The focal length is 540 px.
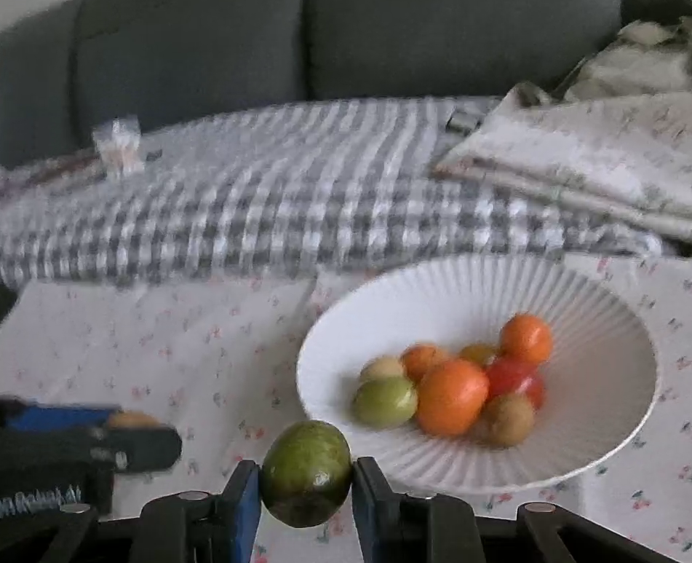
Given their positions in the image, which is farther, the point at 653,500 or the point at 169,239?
the point at 169,239

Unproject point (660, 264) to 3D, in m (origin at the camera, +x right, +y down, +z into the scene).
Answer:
(0.250, -0.020, 0.381)

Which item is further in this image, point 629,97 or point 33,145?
point 33,145

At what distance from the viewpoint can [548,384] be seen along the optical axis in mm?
315

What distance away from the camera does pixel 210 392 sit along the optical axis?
1.239ft

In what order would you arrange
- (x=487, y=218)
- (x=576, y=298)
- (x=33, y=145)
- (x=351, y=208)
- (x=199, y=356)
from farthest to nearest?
(x=33, y=145) → (x=351, y=208) → (x=487, y=218) → (x=199, y=356) → (x=576, y=298)

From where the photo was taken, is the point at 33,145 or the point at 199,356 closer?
the point at 199,356

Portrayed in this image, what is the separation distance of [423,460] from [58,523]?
0.690 ft

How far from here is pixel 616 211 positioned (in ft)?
1.404

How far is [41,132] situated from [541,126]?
1140 mm

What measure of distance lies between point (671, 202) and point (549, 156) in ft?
0.419

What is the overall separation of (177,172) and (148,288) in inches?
7.05

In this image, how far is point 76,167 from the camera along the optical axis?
3.265 feet

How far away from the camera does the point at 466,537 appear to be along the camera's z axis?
3.07 inches

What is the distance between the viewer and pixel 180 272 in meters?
0.536

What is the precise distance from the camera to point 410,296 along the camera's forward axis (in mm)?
388

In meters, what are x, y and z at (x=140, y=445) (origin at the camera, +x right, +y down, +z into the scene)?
(-0.067, 0.053, 0.163)

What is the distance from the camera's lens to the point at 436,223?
474 mm

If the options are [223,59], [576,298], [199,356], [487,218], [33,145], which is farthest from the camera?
[33,145]

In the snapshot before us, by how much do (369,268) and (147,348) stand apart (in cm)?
20.7

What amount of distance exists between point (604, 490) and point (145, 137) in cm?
100.5

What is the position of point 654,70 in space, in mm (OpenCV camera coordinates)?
(397, -280, 580)

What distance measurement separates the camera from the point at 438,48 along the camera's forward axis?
86.0 cm
